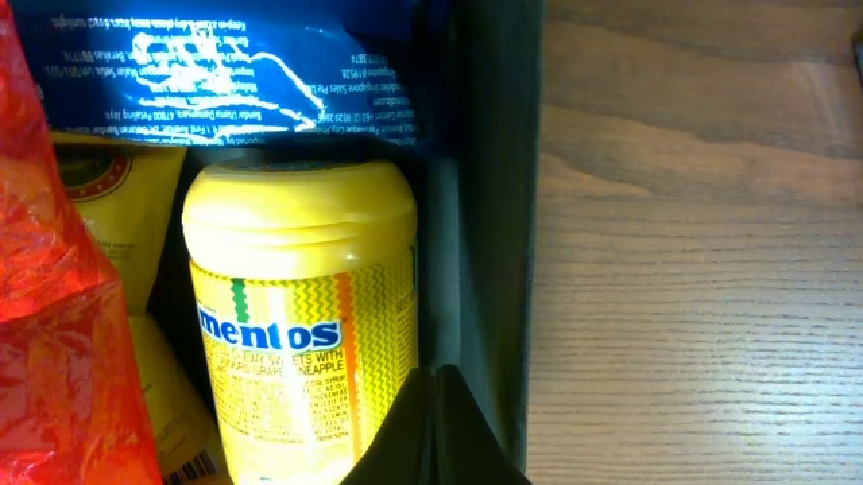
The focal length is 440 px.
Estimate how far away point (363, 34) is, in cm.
9.7
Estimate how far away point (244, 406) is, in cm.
10.0
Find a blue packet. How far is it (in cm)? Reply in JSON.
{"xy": [235, 73], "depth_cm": 9.6}
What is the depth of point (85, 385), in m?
0.100
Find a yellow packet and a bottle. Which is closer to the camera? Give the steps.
Yellow packet: pixel (122, 175), depth ~ 12.0 cm
Bottle: pixel (301, 228), depth ~ 8.9 cm
Comparison: 8.9 < 12.0
Answer: bottle
